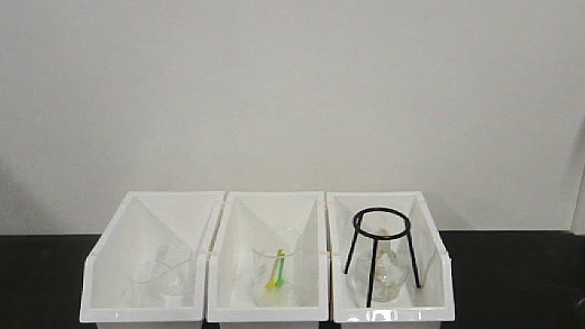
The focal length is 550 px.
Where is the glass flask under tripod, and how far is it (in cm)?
(380, 280), 81.3 cm
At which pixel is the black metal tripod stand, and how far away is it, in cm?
(358, 218), 88.6 cm
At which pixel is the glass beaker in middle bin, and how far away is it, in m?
(275, 276), 0.825 m
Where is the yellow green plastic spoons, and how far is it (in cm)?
(277, 280), 82.1 cm
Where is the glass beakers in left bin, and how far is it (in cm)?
(166, 276), 84.5 cm
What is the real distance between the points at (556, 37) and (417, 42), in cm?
21.7
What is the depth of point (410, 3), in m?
0.83
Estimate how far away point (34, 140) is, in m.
0.91
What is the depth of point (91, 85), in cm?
88.0
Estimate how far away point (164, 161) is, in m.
0.93
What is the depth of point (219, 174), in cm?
93.9
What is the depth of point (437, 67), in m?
0.87
